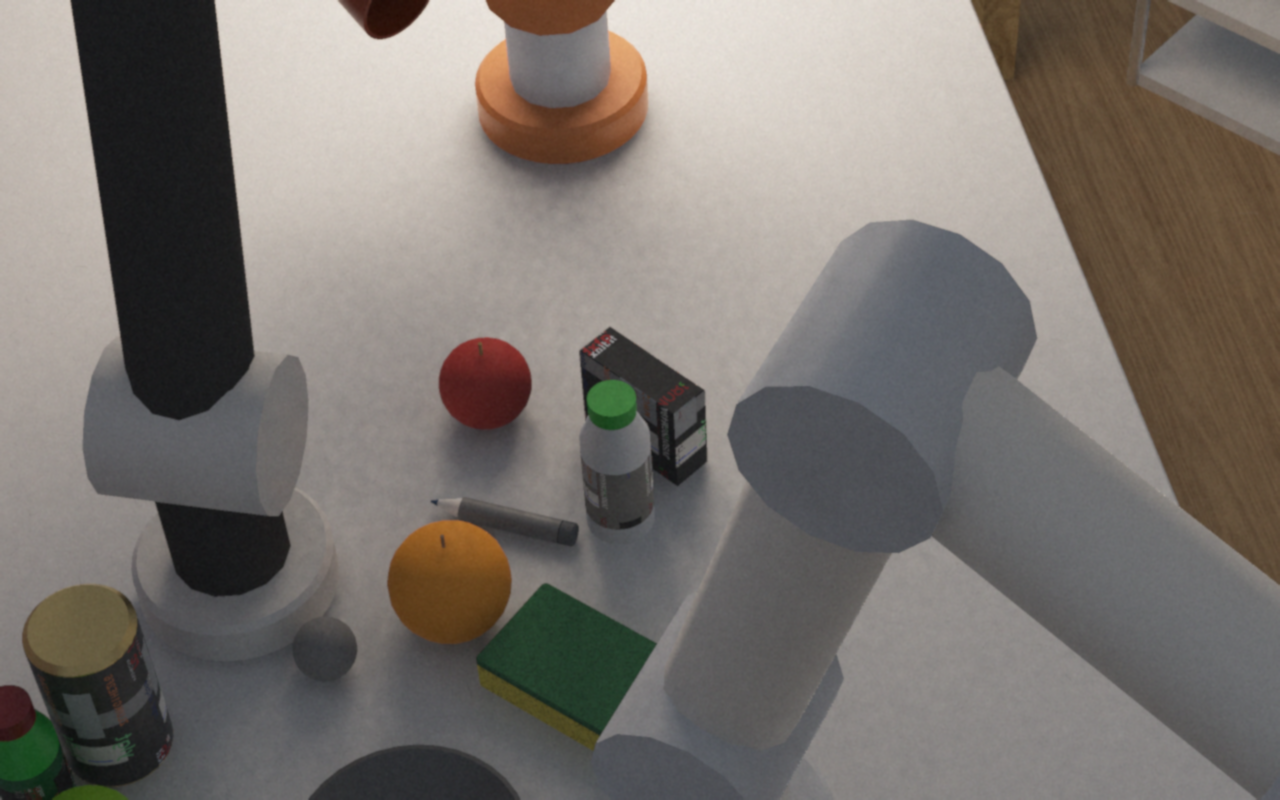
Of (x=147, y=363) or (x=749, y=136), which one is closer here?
(x=147, y=363)

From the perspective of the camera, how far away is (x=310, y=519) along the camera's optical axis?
1.583 metres

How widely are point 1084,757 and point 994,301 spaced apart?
0.493m

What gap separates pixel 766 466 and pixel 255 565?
0.544 meters

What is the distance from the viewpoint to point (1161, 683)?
102.9 centimetres

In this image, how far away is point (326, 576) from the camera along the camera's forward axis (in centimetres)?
155.9

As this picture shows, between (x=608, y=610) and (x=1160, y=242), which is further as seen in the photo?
(x=1160, y=242)

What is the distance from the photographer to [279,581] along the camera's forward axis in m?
1.551

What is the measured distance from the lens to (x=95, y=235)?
1.815 m

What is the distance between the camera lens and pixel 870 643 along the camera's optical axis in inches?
60.73

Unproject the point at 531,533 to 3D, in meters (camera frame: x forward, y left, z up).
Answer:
(1.600, 0.070, -0.086)

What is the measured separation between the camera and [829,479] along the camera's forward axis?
3.492 feet

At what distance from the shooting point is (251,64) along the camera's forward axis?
6.348 ft

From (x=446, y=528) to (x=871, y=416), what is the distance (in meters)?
0.556

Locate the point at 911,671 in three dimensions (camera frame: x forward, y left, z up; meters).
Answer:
(1.527, -0.166, -0.166)

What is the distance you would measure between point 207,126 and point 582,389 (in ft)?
1.287

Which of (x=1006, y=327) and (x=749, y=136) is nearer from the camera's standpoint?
(x=1006, y=327)
